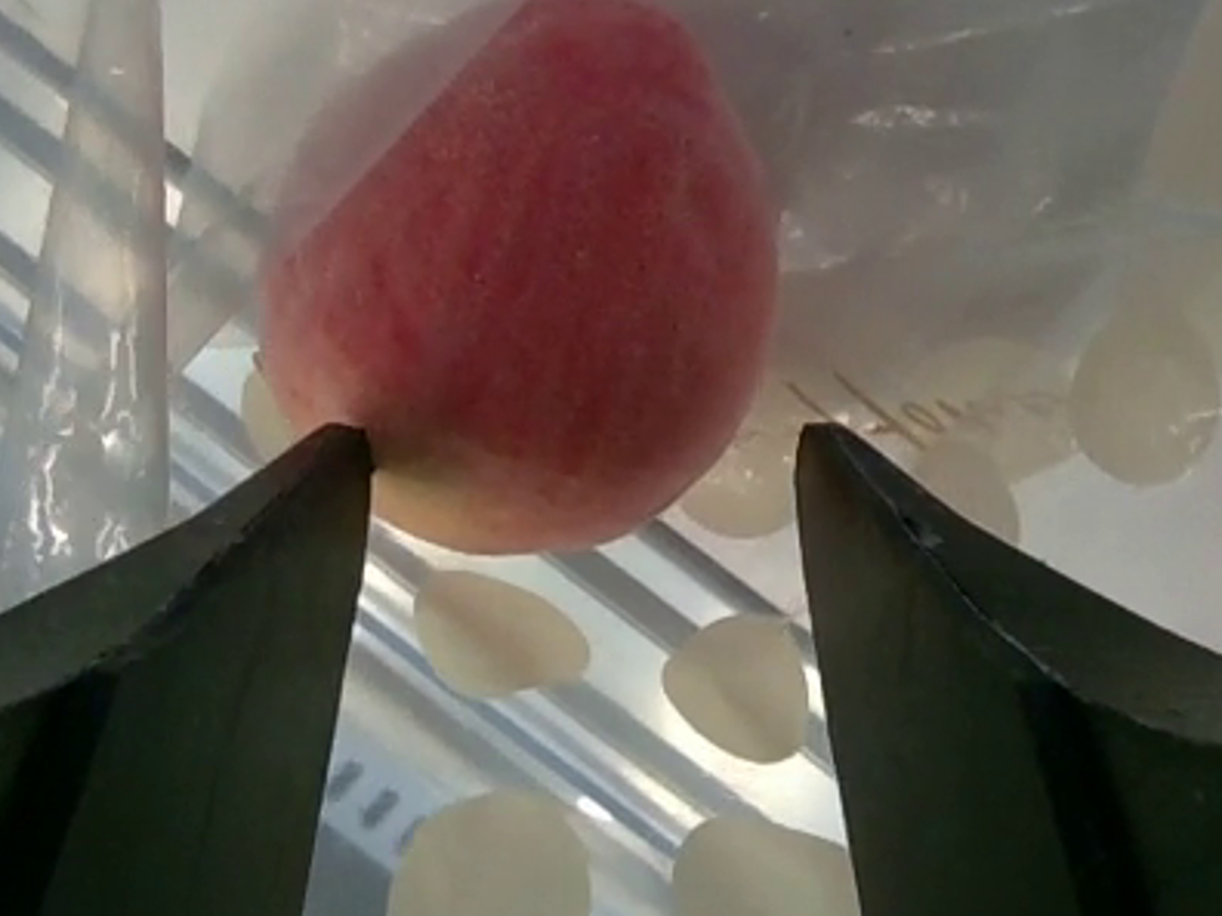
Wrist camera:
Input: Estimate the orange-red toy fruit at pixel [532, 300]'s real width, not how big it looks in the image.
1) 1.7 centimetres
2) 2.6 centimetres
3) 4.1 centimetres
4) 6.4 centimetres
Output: 4) 6.4 centimetres
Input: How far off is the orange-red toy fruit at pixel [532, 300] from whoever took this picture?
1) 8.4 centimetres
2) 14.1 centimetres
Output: 2) 14.1 centimetres
